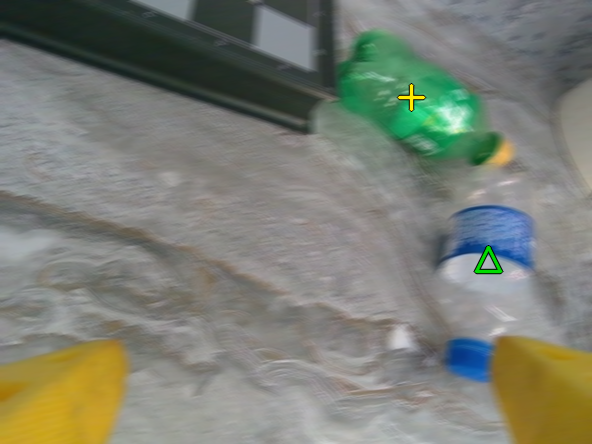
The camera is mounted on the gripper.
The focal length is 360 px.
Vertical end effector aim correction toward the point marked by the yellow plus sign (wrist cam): up
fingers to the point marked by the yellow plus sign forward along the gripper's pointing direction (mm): 205
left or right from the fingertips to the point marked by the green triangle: right
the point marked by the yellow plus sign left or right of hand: right
